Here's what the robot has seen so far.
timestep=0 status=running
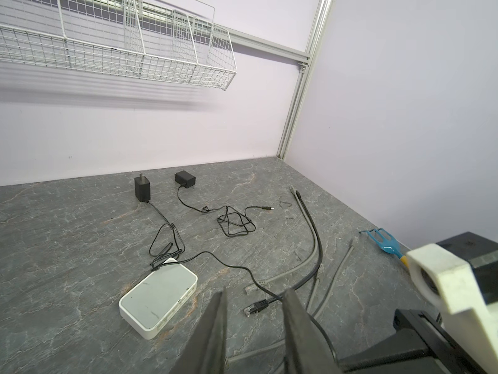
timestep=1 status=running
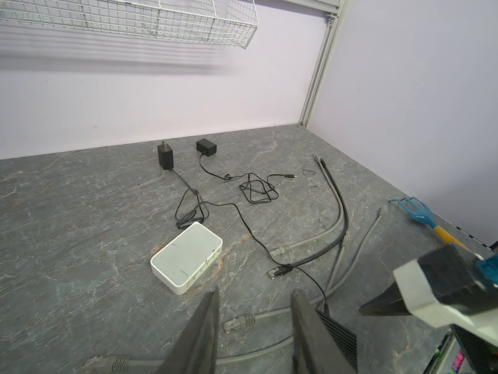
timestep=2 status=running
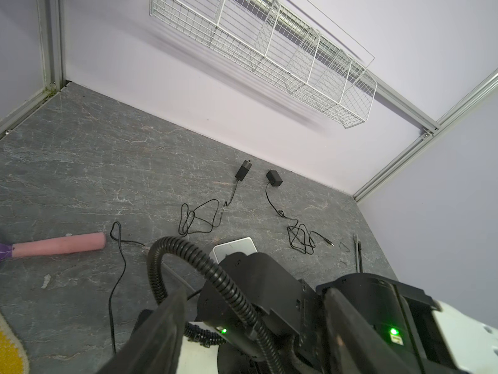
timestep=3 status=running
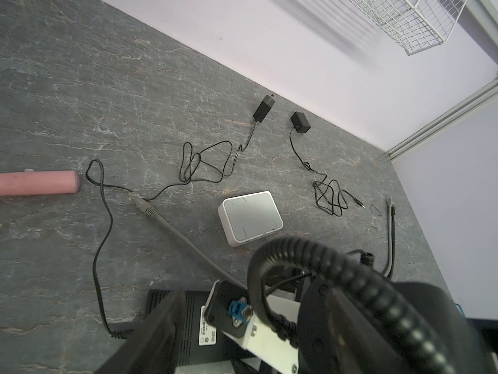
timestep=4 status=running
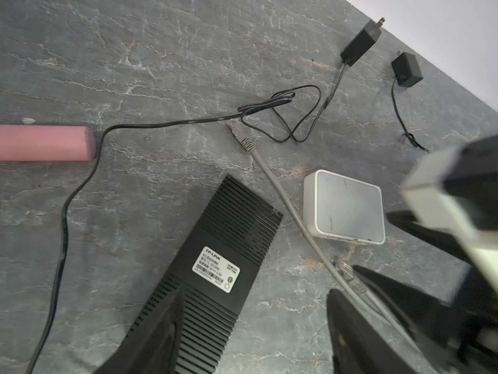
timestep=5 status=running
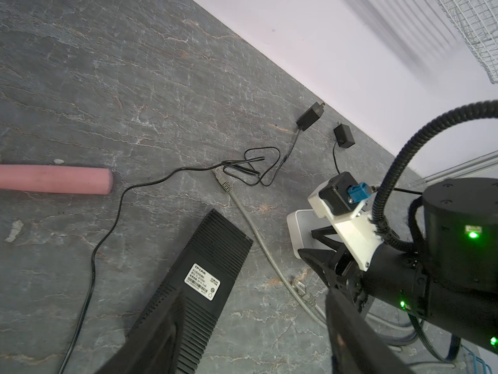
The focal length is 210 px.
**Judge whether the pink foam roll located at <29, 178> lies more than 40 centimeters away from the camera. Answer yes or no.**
no

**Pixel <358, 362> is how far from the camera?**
6.8 centimeters

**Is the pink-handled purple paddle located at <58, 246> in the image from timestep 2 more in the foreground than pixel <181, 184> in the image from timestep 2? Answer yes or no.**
yes

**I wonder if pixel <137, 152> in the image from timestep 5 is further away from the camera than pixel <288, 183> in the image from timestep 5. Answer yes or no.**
no

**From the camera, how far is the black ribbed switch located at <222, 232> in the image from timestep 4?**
18.1 centimeters

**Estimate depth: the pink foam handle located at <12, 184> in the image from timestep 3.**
21.9 centimeters

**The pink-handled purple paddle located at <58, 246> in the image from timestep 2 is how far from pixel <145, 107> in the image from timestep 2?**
45.3 centimeters

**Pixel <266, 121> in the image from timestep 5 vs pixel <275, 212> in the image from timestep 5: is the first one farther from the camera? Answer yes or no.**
yes

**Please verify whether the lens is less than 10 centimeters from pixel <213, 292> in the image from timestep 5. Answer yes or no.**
no

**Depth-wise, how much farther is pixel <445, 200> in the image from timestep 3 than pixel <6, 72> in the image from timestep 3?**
41.4 centimeters

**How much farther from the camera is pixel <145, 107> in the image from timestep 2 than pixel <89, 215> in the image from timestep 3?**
37.7 centimeters

